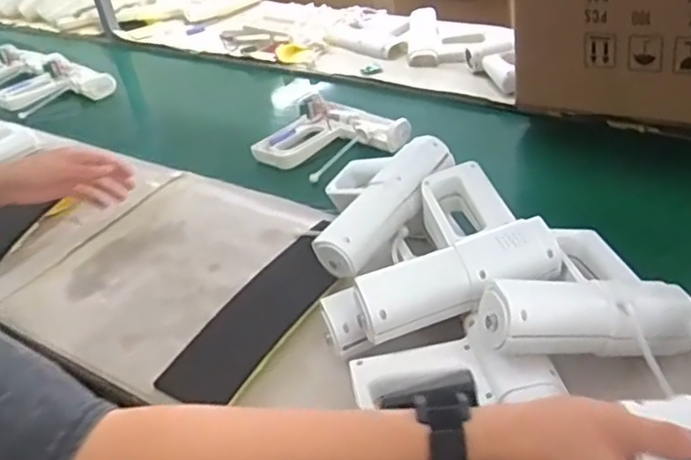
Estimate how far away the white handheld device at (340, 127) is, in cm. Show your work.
Opposite edges: (250, 148), (409, 122)
Physical size ~ 26.5 cm
Size in the image = sqrt((409 - 250)**2 + (148 - 122)**2) = 161 px
Focal length ~ 640 px
Depth = focal length * physical size / size in the image = 640 * 26.5 / 161 = 105.3 cm
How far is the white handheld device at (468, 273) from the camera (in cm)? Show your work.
Opposite edges: (361, 314), (556, 239)
Physical size ~ 22.5 cm
Size in the image = sqrt((556 - 361)**2 + (314 - 239)**2) = 209 px
Depth = focal length * physical size / size in the image = 640 * 22.5 / 209 = 68.9 cm
